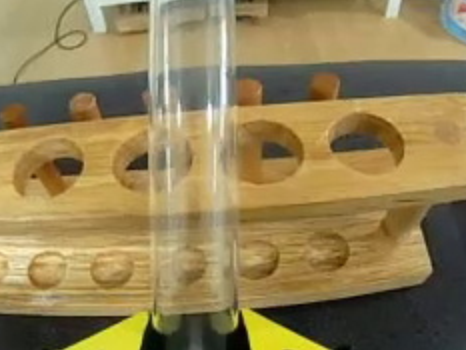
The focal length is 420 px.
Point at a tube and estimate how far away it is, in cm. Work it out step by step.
Location: (179, 91)
Edges: (153, 255), (235, 255)
Size in the image = 235 - 153 = 82 px
True size ≈ 1.9 cm
Depth = focal length × true size / size in the image = 420 × 1.9 / 82 = 9.7 cm
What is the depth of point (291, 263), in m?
0.17
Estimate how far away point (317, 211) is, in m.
0.10
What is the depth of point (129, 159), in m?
0.12
